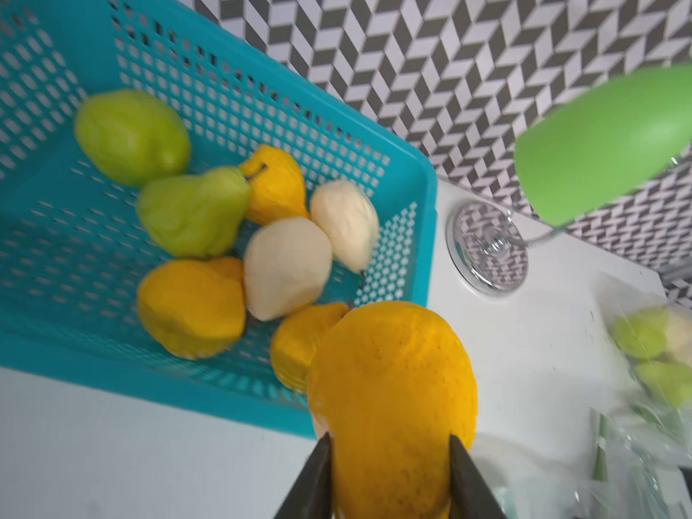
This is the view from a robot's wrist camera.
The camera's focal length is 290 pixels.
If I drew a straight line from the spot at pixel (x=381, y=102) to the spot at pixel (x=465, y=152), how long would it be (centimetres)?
About 15 centimetres apart.

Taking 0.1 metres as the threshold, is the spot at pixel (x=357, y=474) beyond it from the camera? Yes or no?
no

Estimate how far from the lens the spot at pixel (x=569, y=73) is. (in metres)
It's 0.34 metres away.

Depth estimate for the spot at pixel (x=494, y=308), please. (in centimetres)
Roughly 42 centimetres.

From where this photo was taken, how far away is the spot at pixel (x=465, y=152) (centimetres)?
Around 45 centimetres.

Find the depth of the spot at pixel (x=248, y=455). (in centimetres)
Approximately 25 centimetres.

